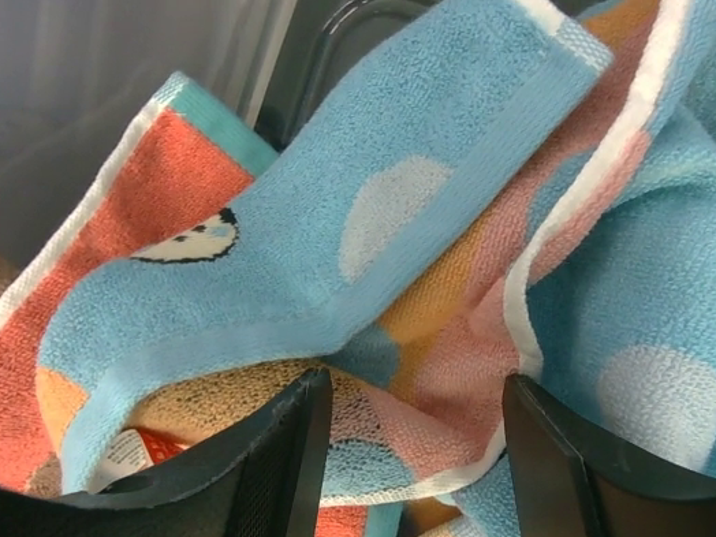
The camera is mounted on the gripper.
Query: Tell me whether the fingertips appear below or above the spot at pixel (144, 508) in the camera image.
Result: In the camera image, the fingertips are above the spot at pixel (144, 508).
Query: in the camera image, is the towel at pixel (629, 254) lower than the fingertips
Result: No.
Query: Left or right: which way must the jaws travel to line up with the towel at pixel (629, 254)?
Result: That's right.
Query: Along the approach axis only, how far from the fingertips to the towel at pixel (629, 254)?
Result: Roughly 0.006 m.
